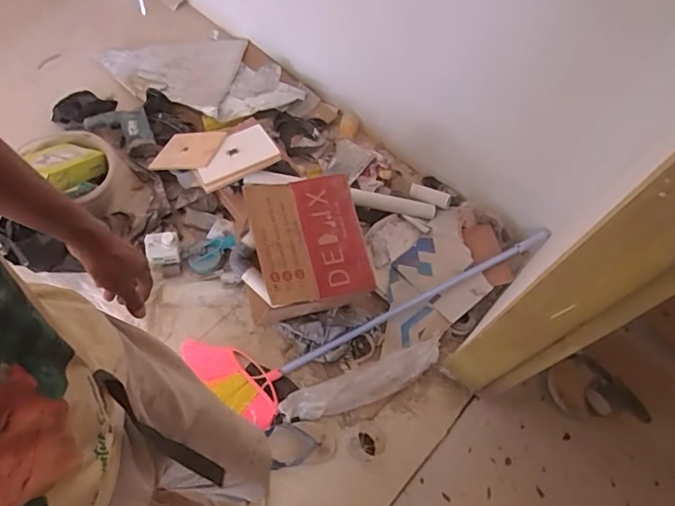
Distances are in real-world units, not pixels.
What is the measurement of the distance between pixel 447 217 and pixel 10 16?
1.72m

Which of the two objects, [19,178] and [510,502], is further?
[510,502]

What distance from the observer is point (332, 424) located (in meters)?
1.35

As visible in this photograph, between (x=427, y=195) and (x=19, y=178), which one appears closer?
(x=19, y=178)

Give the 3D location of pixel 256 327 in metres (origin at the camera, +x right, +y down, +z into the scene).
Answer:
(-0.225, 0.207, 1.441)

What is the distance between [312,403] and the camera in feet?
4.31

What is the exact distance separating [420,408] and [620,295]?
701 mm

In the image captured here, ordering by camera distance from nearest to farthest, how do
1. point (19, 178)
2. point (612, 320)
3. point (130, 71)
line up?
point (19, 178) < point (612, 320) < point (130, 71)

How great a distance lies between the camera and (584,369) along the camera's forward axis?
4.811 ft

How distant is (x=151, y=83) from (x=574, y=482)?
1717 millimetres

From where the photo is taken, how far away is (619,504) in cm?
133.8

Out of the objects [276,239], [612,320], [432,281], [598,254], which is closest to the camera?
[598,254]

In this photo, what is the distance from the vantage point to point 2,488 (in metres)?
0.28

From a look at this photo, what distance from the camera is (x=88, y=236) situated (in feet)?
1.83

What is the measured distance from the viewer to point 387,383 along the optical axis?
1.37 m

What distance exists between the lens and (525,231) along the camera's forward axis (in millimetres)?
1566

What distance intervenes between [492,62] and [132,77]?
122.4cm

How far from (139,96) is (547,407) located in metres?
1.56

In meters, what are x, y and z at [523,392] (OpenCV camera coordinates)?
(0.501, 0.377, 1.457)

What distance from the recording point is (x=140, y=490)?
553 mm

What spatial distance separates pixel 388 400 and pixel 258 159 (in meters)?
0.75

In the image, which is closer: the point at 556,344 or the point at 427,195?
the point at 556,344

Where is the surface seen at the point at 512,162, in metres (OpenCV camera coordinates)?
(0.470, -0.243, 1.453)
